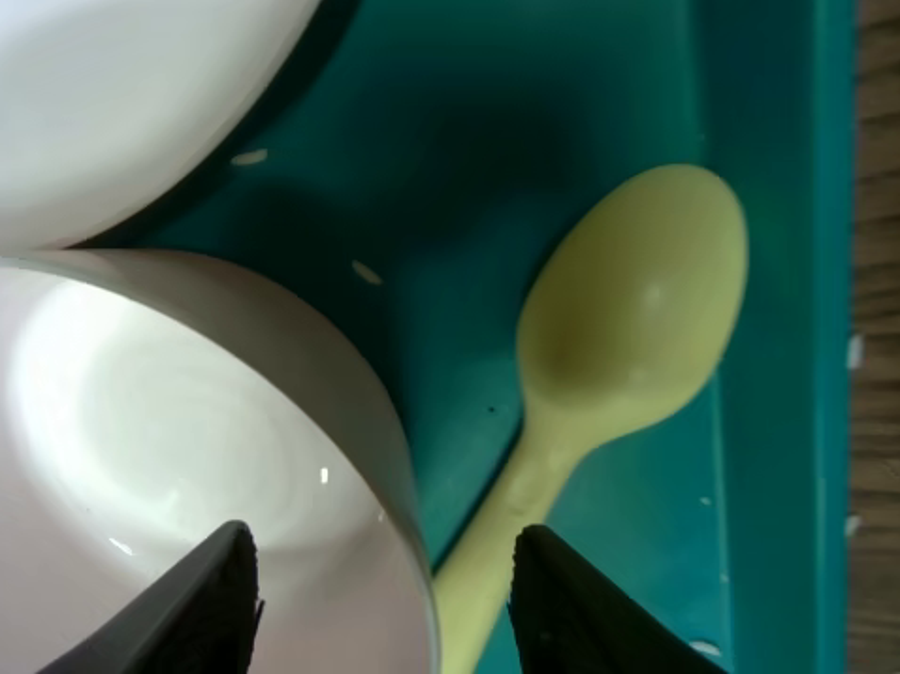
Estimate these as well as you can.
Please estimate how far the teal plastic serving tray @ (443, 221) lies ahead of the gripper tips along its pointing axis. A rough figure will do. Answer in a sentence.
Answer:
Along where the gripper points, the separation between its tips and the teal plastic serving tray @ (443, 221) is 4 centimeters.
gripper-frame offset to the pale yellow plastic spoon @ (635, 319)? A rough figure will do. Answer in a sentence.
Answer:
It's 4 centimeters to the right, 3 centimeters up and 2 centimeters forward in the gripper's frame.
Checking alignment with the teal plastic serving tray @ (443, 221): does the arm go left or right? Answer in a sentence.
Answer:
Horizontally, the teal plastic serving tray @ (443, 221) is offset from the gripper to the right.
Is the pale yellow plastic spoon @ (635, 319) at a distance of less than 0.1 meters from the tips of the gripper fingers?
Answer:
yes
